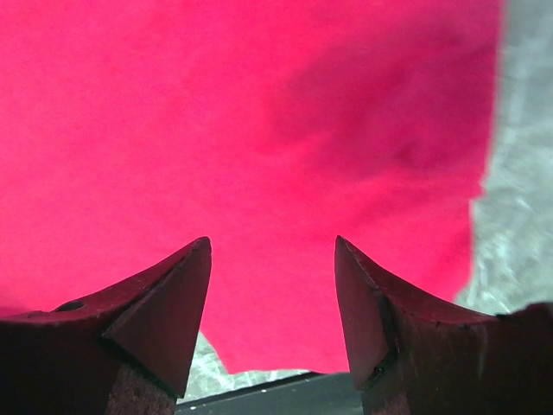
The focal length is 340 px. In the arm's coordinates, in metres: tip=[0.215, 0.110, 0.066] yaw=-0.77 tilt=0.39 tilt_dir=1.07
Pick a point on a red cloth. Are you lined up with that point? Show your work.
Red cloth: at (270, 129)
Where the gripper would land: (285, 190)
Offset right in the picture ≈ -0.009 m
Offset up in the picture ≈ 0.036 m
Picture right, in the arm's axes = (cos(yaw), sin(yaw)) = (cos(-0.77), sin(-0.77)) = (0.718, -0.696)
Picture up, in the arm's axes = (-sin(yaw), cos(yaw)) = (0.696, 0.718)
Move = offset right · picture right + offset up · picture up = -0.009 · (0.718, -0.696) + 0.036 · (0.696, 0.718) = (0.019, 0.032) m
New position = tip + move = (0.215, 0.110) + (0.019, 0.032) = (0.234, 0.142) m
Length of the move = √(0.019² + 0.032²) = 0.037 m
Lined up (within 0.02 m)? 0.037 ≥ 0.02, so no
